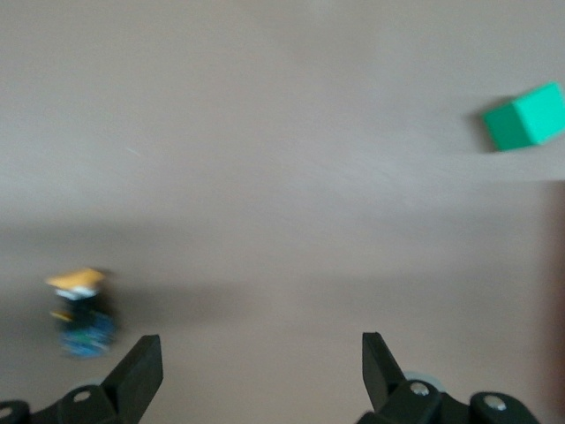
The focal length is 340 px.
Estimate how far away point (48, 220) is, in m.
0.337
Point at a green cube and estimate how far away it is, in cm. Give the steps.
Position in the image: (524, 123)
Endpoints: (519, 97), (540, 144)
Size in the image = sqrt((540 - 519)**2 + (144 - 97)**2) = 51 px
Physical size ~ 5.1 cm
Distance from the camera = focal length * physical size / size in the image = 340 * 5.1 / 51 = 34.0 cm
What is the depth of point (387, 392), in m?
0.112
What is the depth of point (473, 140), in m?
0.383
